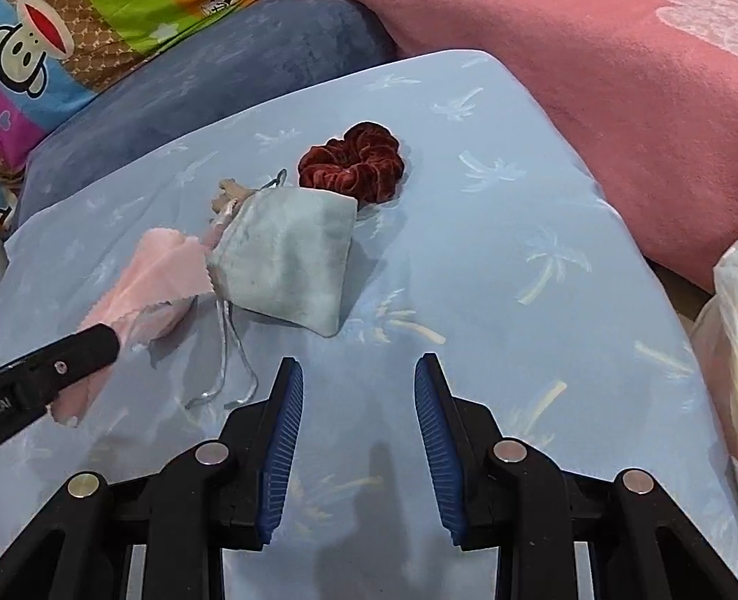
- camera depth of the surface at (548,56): 35cm
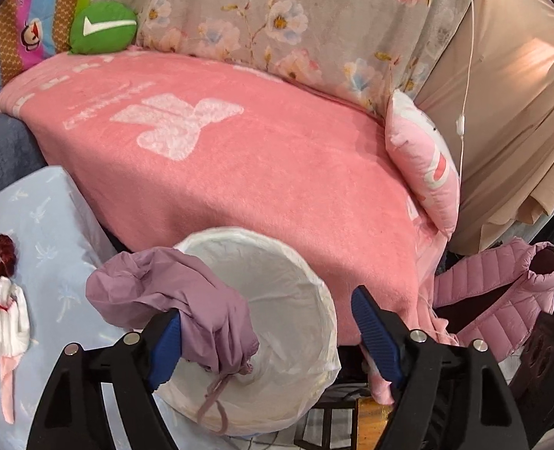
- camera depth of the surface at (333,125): 61cm
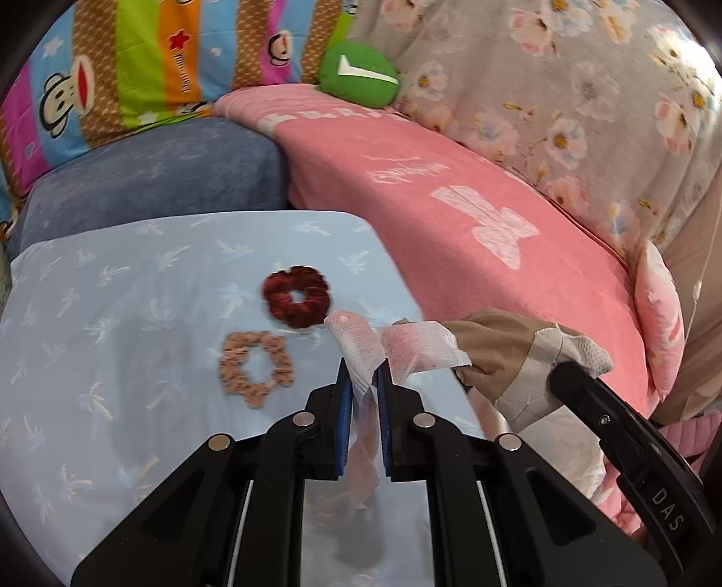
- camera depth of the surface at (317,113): 68cm
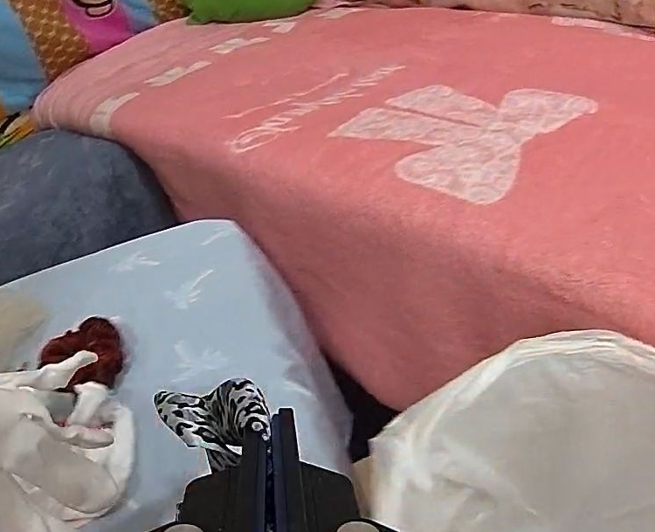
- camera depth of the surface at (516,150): 48cm
